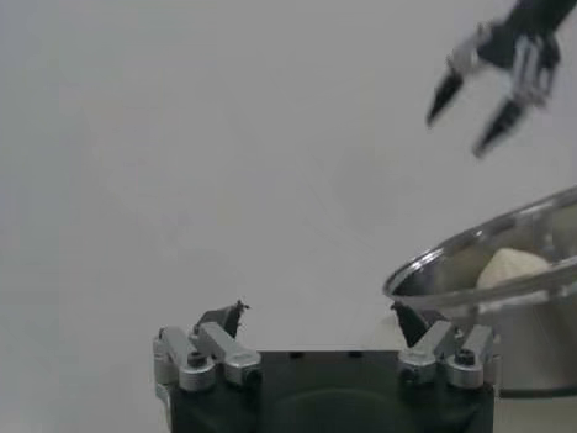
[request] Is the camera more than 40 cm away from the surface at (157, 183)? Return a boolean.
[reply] true
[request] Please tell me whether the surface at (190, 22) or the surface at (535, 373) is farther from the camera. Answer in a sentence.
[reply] The surface at (190, 22), it's more distant.
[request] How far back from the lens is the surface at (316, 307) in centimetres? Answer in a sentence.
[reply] I'd say 68.7 cm.
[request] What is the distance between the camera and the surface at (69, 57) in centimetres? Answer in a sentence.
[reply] The surface at (69, 57) sits about 66.7 cm away.
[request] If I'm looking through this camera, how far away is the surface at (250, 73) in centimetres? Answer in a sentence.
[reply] It's roughly 67.7 cm from the lens.
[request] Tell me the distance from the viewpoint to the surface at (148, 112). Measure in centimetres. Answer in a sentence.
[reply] I'd estimate 67.5 cm.
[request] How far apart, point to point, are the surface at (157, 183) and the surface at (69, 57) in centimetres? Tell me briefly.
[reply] Somewhere around 24.8 cm.
